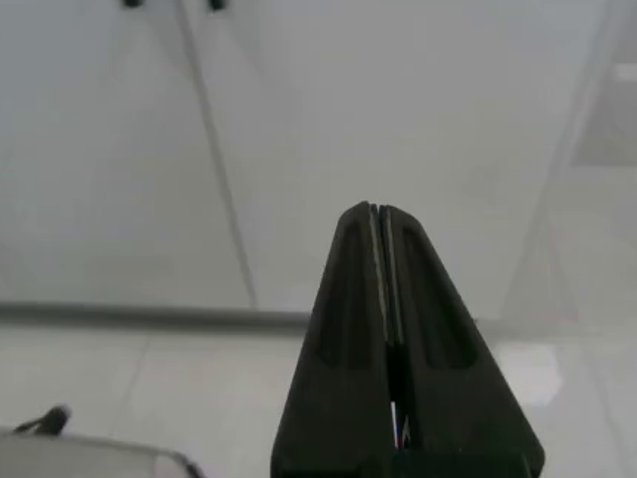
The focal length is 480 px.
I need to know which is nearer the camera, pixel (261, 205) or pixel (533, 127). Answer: pixel (533, 127)
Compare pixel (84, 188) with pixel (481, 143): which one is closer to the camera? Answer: pixel (481, 143)
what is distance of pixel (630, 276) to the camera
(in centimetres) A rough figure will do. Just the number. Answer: 95
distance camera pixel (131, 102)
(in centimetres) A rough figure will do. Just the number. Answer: 53
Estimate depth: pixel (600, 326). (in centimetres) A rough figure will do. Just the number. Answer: 87
